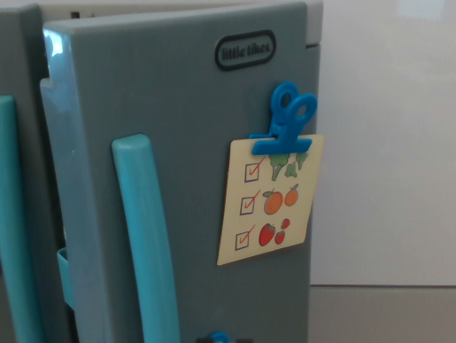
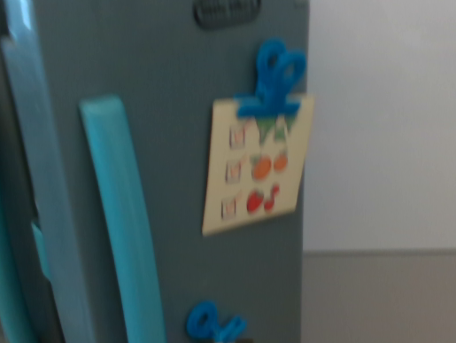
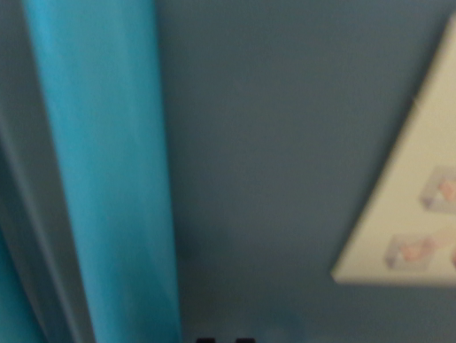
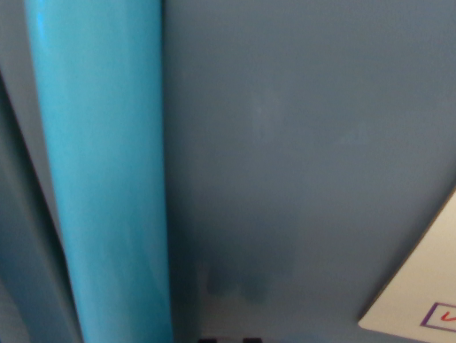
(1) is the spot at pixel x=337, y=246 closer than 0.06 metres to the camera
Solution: No.
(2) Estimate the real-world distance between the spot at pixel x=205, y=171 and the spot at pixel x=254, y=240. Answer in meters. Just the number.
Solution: 0.025
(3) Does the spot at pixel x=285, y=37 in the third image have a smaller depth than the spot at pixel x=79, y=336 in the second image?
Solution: Yes.
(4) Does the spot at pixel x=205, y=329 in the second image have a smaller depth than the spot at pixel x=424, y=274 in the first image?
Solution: Yes.
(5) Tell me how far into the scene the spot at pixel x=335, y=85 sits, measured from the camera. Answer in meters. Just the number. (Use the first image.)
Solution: 0.599
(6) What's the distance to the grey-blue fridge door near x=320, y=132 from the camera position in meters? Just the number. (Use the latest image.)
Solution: 0.112
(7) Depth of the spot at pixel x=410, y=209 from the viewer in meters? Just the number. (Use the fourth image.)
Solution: 0.125
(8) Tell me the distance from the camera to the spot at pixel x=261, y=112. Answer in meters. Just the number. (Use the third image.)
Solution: 0.129
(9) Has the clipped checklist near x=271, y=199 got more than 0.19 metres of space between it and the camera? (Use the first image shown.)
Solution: Yes.
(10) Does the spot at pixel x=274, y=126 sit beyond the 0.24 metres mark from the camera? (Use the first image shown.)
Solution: Yes.
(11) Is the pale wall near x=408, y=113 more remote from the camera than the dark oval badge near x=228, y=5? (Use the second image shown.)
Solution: Yes.
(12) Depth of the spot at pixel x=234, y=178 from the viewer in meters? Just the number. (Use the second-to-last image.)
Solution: 0.143
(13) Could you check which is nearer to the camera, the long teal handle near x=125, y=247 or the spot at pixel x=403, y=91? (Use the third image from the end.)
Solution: long teal handle near x=125, y=247
